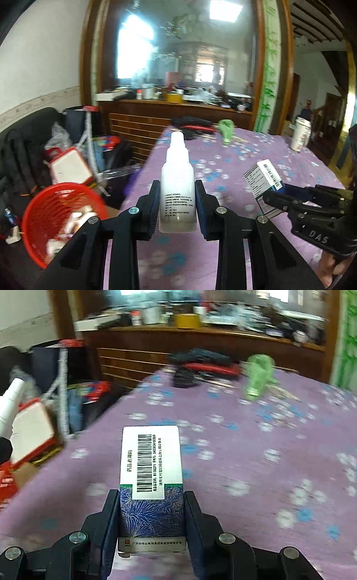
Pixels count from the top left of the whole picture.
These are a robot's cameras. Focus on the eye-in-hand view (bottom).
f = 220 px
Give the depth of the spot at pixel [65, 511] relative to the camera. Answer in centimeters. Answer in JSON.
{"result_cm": 24}
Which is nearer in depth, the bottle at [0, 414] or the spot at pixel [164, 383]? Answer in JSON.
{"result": "bottle at [0, 414]"}
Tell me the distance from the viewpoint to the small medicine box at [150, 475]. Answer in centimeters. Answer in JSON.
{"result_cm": 11}
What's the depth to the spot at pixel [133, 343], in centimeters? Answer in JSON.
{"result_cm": 93}
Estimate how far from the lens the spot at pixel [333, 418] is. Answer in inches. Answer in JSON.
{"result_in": 16}
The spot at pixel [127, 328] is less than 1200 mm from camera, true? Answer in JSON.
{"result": true}
